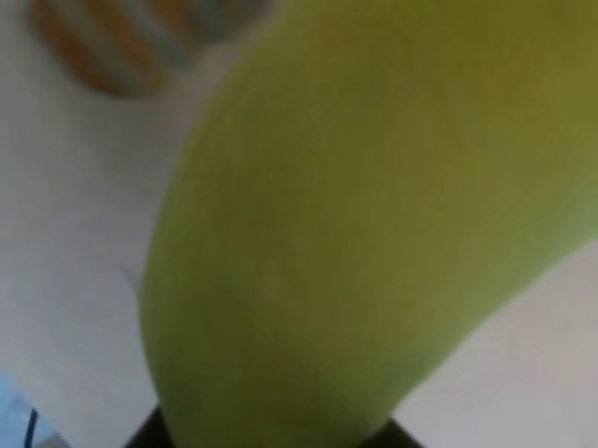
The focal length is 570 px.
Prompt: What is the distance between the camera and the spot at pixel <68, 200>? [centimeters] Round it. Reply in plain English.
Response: Close to 26 centimetres.

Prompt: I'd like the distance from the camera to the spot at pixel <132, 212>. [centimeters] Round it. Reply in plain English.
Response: About 26 centimetres.

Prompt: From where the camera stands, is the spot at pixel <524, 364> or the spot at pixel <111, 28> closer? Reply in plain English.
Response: That would be the spot at pixel <111, 28>.

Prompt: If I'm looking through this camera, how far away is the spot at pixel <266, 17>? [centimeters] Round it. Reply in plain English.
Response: Around 23 centimetres.

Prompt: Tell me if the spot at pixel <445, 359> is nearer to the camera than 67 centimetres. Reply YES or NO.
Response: YES

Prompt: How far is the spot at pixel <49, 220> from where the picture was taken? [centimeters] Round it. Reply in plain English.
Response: The depth is 26 centimetres.

